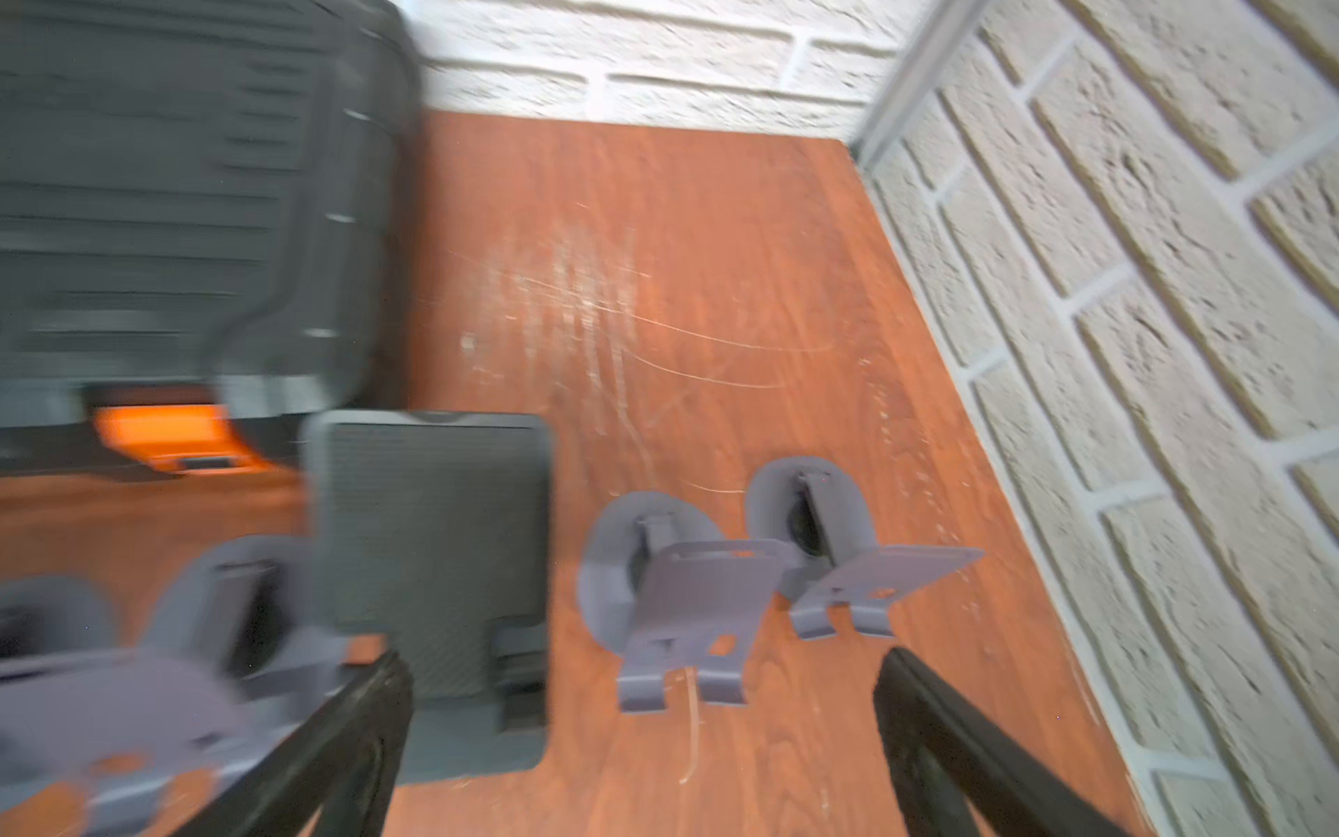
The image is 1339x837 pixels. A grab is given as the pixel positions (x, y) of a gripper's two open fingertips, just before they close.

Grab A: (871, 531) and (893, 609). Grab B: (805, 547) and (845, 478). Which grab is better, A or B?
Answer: A

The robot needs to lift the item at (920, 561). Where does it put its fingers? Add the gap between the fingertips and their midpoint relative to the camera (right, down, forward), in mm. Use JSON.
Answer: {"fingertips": [[878, 530], [898, 610]], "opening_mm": 38, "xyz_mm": [126, 77, 244]}

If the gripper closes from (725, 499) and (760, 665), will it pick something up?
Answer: Yes

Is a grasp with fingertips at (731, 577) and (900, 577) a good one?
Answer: No

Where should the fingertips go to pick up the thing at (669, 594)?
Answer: [[615, 585], [788, 583]]

